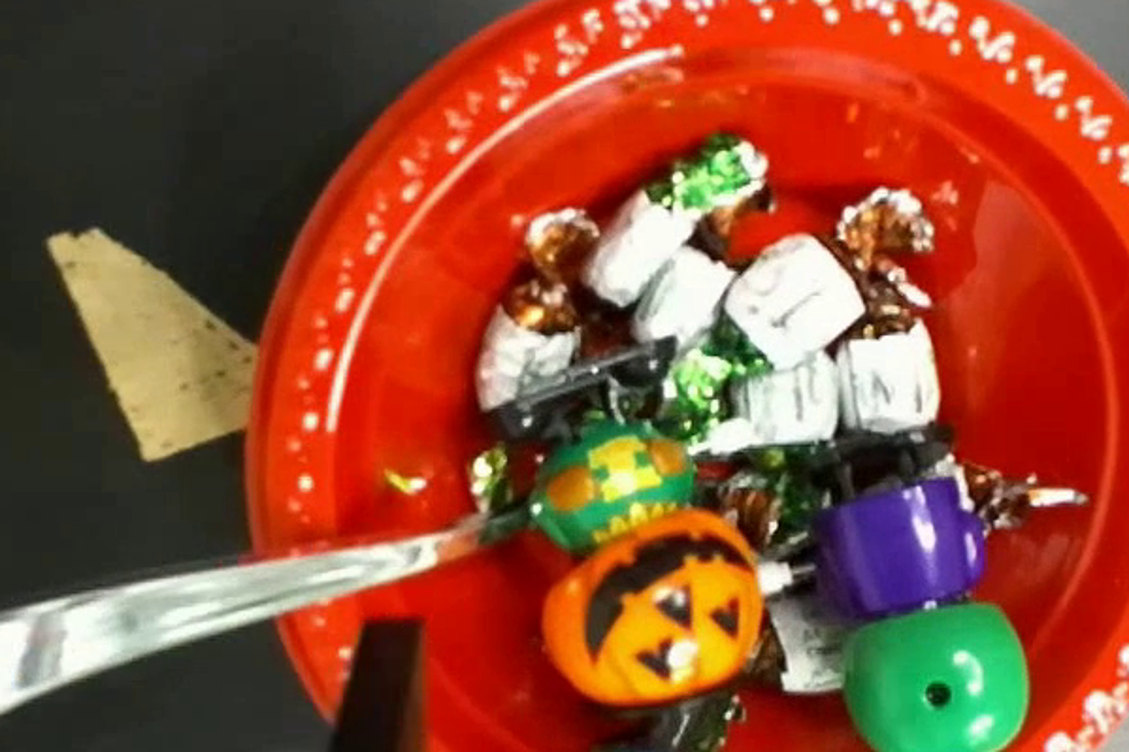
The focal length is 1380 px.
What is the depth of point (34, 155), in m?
0.27
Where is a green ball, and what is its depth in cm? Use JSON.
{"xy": [930, 660], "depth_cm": 25.0}
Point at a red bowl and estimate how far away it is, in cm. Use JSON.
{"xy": [830, 51], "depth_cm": 22.5}
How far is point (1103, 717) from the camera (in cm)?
26.2
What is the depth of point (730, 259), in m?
0.27
